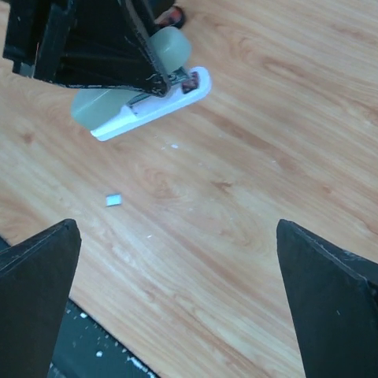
To be level with the grey-beige oblong bar at <139, 106>, the gripper must still advance 4.8 in.
With respect to the gripper tips, the lateral displacement of the grey-beige oblong bar at <139, 106> is 0.9 in to the left.
